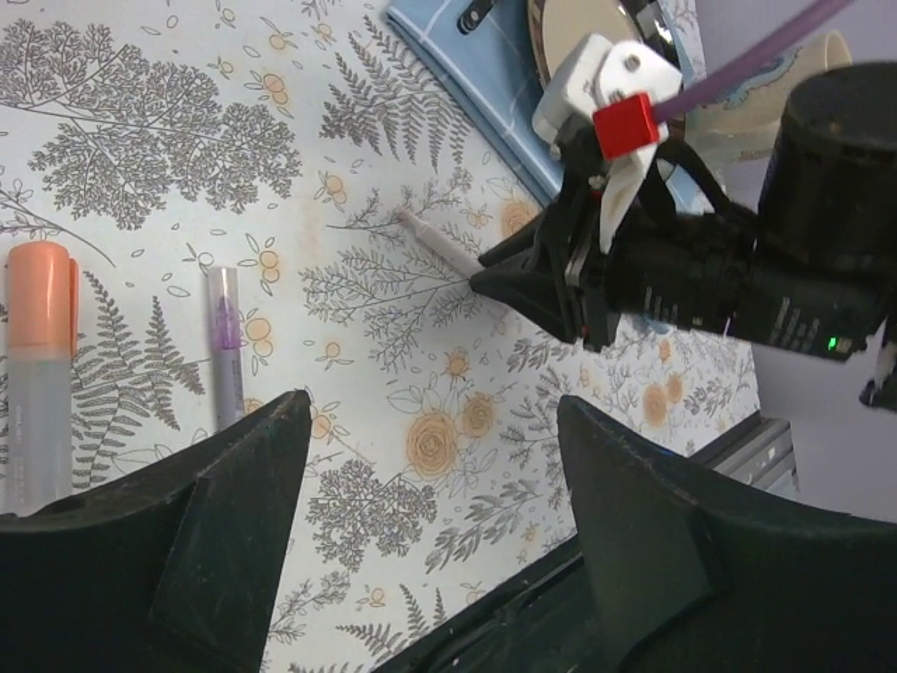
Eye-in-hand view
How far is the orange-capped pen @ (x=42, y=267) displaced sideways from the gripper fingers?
With respect to the gripper tips, the lateral displacement of the orange-capped pen @ (x=42, y=267) is 5.8 inches to the left.
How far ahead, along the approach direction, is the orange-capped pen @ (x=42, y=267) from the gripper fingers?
Measured along the approach axis, the fingertips are short of the orange-capped pen @ (x=42, y=267) by 2.7 inches.
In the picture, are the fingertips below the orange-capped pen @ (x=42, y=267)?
Yes.
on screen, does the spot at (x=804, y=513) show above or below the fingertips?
In the image, the spot at (x=804, y=513) is below the fingertips.
